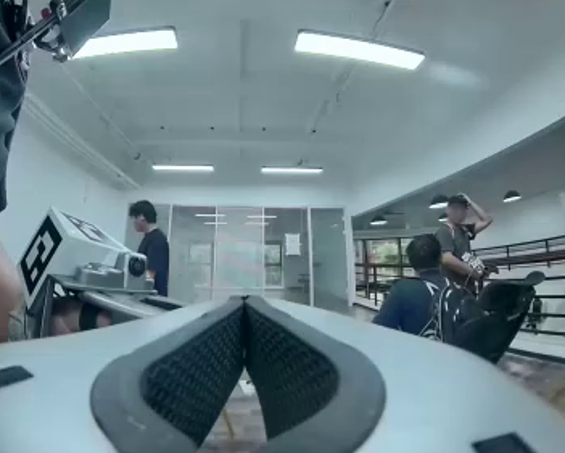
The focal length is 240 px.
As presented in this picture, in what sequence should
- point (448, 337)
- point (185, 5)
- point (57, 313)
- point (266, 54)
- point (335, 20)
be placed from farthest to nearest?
point (266, 54)
point (335, 20)
point (185, 5)
point (448, 337)
point (57, 313)

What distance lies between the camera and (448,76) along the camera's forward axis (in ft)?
8.611

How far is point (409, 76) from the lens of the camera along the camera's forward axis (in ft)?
9.599

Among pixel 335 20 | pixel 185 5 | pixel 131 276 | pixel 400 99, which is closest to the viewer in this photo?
pixel 131 276

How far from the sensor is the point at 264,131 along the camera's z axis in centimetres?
436.8

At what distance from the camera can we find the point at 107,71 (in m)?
2.377

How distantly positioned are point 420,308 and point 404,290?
0.120m

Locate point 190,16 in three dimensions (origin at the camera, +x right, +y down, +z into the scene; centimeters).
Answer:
(-92.8, -220.6, 184.6)

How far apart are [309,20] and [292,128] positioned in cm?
226.6

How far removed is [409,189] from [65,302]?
436.4cm

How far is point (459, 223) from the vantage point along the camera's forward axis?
6.404 ft

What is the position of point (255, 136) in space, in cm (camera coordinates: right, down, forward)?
(-51.6, -177.0, 452.2)

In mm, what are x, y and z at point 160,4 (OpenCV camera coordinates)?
(-1198, -2232, 1608)

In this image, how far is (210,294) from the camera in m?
4.966

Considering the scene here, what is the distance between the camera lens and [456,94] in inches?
102.83

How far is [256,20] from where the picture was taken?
2.016 m

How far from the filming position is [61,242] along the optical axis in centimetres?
12.9

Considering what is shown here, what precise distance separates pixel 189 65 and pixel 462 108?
365.0 centimetres

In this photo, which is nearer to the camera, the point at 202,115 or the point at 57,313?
the point at 57,313

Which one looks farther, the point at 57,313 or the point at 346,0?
the point at 346,0

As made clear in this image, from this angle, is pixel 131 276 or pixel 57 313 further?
pixel 131 276

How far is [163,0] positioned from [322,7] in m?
1.690

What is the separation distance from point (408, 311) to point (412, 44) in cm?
304.9
